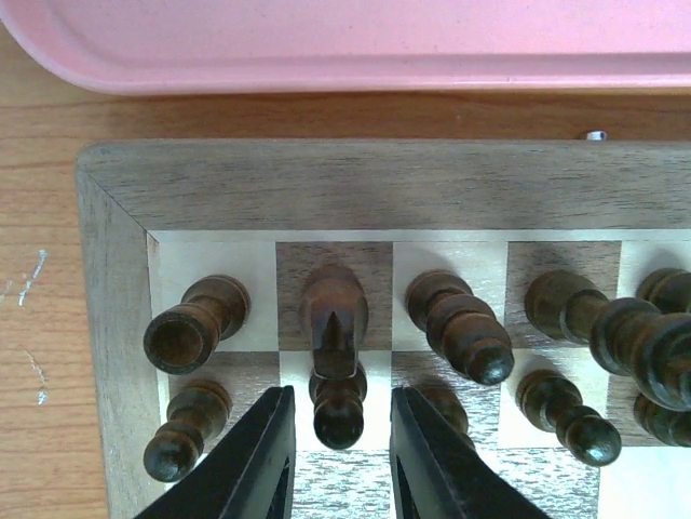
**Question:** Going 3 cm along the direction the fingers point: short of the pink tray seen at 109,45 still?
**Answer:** Yes.

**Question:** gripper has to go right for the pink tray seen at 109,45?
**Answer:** No.

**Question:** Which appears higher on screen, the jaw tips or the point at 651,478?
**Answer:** The jaw tips.

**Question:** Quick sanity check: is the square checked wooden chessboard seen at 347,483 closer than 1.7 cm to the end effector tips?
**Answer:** No.

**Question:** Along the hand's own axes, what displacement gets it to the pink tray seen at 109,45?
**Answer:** Left by 7.0 cm, then up by 7.7 cm, then forward by 6.6 cm.

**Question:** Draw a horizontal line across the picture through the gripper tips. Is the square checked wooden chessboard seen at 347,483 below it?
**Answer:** Yes.

